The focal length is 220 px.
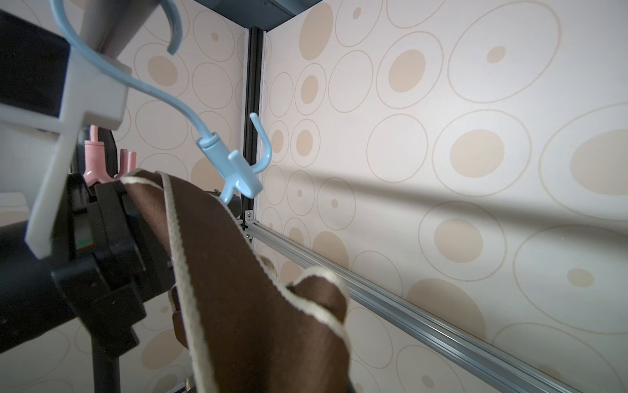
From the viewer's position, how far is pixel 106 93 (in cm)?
10.0

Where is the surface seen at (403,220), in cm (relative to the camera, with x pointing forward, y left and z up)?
(35.7, -14.7, -3.9)

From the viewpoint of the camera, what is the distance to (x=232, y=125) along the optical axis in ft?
2.056

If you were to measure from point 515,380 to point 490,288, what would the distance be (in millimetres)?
92

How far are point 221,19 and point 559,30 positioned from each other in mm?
646

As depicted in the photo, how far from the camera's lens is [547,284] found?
245 mm

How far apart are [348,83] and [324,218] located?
25.8cm

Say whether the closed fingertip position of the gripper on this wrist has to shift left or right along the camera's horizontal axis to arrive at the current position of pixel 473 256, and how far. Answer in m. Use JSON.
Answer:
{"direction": "right", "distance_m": 0.214}

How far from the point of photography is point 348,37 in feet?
1.357

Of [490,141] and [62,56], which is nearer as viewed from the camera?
[62,56]

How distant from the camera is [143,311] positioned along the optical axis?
120 mm

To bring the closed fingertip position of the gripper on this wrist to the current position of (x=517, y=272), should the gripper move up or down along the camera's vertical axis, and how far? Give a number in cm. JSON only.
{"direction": "down", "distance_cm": 3.6}

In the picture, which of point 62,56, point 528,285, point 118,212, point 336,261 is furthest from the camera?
point 336,261

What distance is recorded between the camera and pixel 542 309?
24.9cm

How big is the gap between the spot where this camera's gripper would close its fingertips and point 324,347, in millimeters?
39

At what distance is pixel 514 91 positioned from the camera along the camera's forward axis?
25.5 centimetres

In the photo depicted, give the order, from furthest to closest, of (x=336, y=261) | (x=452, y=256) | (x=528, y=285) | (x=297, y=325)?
(x=336, y=261)
(x=452, y=256)
(x=528, y=285)
(x=297, y=325)

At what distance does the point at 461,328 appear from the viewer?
30.8 cm

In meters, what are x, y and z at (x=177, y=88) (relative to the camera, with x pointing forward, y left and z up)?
(0.518, 0.321, 0.234)

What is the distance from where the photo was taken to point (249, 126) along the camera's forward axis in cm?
63.6

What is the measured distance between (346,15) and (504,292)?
487 millimetres

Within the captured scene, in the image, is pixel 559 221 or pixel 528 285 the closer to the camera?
pixel 559 221

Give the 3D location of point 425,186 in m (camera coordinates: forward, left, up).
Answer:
(0.330, -0.170, 0.013)

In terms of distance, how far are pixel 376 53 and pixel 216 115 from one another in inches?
16.88

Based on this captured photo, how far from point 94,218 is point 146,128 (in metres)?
0.482

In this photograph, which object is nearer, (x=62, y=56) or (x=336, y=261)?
(x=62, y=56)

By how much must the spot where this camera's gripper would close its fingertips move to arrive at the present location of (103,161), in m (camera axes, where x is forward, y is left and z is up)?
(0.103, 0.190, 0.079)
